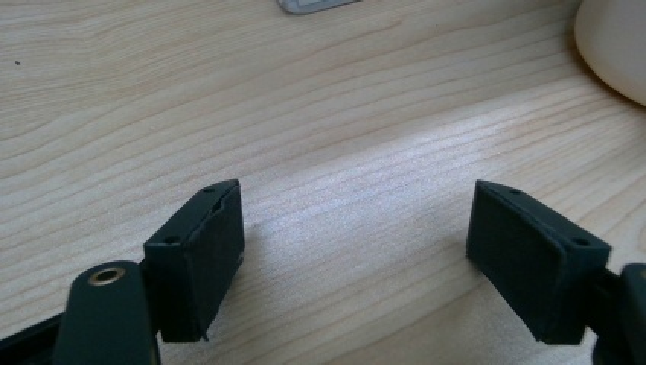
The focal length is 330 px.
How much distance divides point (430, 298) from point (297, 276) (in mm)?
40

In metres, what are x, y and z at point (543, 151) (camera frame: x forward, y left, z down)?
(0.123, -0.082, -0.012)

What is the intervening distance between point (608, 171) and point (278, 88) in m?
0.129

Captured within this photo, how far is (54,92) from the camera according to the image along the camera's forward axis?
0.139m

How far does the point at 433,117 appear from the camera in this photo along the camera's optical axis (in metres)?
0.131

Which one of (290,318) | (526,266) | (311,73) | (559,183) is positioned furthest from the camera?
(311,73)

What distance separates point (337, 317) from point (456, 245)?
0.144 feet

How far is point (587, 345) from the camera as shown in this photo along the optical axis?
0.080 m

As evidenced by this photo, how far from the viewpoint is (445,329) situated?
9.4 centimetres

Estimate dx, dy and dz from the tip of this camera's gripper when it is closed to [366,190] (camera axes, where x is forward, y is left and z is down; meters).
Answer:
(0.002, -0.005, -0.005)

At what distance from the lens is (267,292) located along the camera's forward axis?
99mm

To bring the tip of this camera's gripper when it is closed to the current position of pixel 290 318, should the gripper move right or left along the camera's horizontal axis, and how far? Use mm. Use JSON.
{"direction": "left", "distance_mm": 19}

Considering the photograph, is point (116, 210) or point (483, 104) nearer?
point (116, 210)

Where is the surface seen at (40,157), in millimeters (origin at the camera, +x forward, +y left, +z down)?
(123, 106, -10)

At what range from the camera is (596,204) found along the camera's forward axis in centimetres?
11.2

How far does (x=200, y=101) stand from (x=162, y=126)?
0.72 inches

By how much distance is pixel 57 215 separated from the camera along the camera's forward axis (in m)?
0.111

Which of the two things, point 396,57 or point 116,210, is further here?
point 396,57

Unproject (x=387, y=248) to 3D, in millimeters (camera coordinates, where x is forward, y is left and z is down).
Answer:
(105, -21, 21)

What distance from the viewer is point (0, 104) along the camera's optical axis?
135 millimetres

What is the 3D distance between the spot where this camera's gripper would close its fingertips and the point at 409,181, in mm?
22

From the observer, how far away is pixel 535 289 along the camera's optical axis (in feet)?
0.222

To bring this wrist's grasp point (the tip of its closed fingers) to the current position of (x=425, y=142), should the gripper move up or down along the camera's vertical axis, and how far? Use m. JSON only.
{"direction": "up", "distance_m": 0.023}

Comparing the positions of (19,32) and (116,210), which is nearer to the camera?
(116,210)

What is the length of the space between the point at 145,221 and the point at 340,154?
0.233 feet

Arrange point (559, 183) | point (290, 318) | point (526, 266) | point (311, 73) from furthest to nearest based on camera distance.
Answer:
1. point (311, 73)
2. point (559, 183)
3. point (290, 318)
4. point (526, 266)

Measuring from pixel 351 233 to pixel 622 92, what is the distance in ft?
0.407
